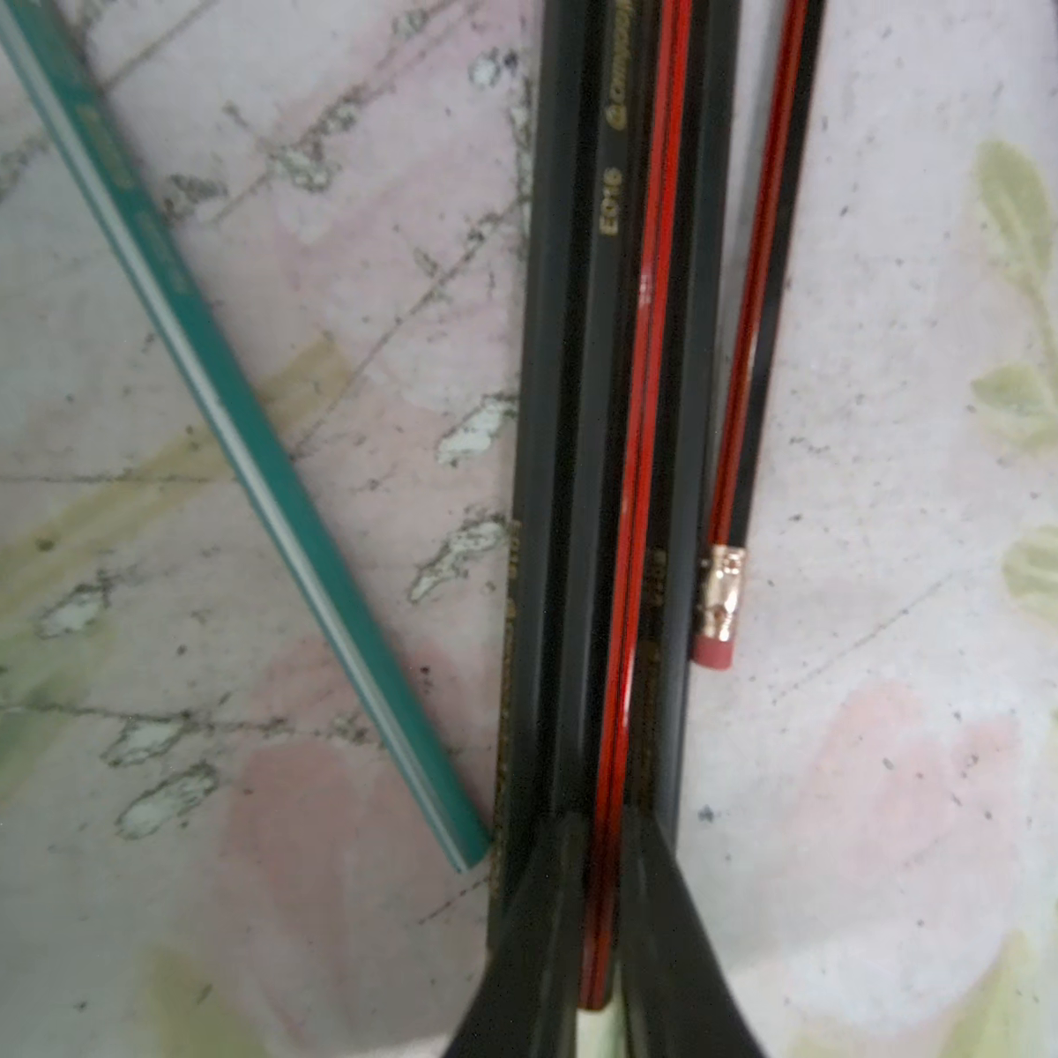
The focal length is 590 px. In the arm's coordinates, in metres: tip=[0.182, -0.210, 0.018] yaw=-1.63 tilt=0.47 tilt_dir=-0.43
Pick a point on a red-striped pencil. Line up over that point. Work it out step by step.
Red-striped pencil: at (645, 365)
Going straight down, the gripper lands at: (600, 849)
Error right in the picture ≈ 0.008 m
Error up in the picture ≈ 0.073 m
Picture right, in the arm's axes = (cos(yaw), sin(yaw)) = (cos(-1.63), sin(-1.63)) = (-0.059, -0.998)
Picture up, in the arm's axes = (-sin(yaw), cos(yaw)) = (0.998, -0.059)
Move = error right × picture right + error up × picture up = 0.008 × (-0.059, -0.998) + 0.073 × (0.998, -0.059) = (0.072, -0.012) m
Goal = tip + move = (0.182, -0.210) + (0.072, -0.012) = (0.254, -0.222) m
Distance to move = √(0.072² + (-0.012)²) = 0.073 m
Already lined up (within 0.02 m)? 0.073 ≥ 0.02, so no
